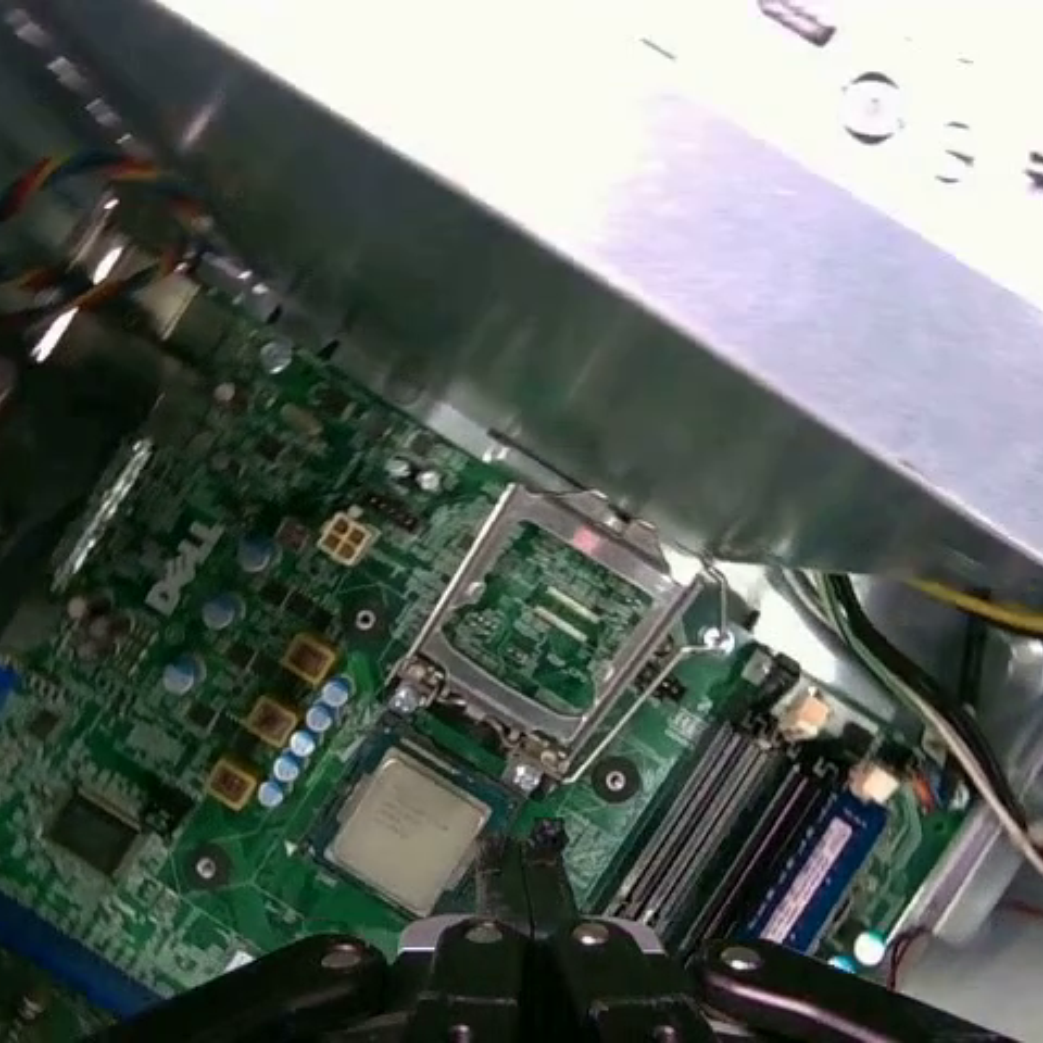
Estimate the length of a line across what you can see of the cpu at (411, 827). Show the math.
True span ≈ 3.5 cm
Edge pixels: (372, 888), (446, 776)
Apparent span = √((446 − 372)² + (888 − 776)²) = 134 px
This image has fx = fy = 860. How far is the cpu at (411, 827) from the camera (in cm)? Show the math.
Distance from the camera = focal length × true span / apparent span = 860 × 3.5 / 134 = 22.5 cm
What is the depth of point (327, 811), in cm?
21.4
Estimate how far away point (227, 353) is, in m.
0.219
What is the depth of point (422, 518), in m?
0.218
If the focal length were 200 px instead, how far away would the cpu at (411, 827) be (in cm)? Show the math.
Distance from the camera = focal length × true span / apparent span = 200 × 3.5 / 134 = 5.2 cm
